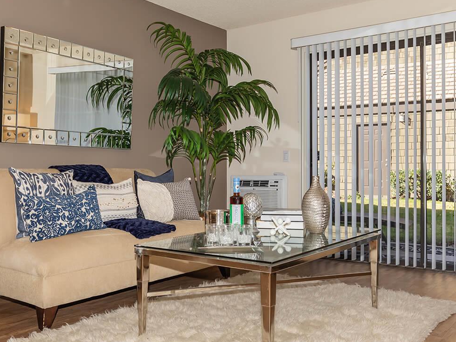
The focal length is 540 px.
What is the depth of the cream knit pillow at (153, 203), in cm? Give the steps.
Edges: (155, 182), (155, 220)
Real size ≈ 29.9 cm
Size in the image = 220 − 182 = 38 px
Distance from the camera = focal length × real size ÷ size in the image = 540 × 29.9 ÷ 38 = 424.9 cm
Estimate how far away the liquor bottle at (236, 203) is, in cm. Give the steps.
Edges: (236, 176), (237, 224)
Real size ≈ 29.6 cm
Size in the image = √((237 − 236)² + (224 − 176)²) = 48 px
Distance from the camera = focal length × real size ÷ size in the image = 540 × 29.6 ÷ 48 = 333.0 cm
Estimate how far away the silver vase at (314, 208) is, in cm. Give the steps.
Edges: (316, 175), (315, 233)
Real size ≈ 35.2 cm
Size in the image = √((316 − 315)² + (233 − 175)²) = 58 px
Distance from the camera = focal length × real size ÷ size in the image = 540 × 35.2 ÷ 58 = 327.7 cm
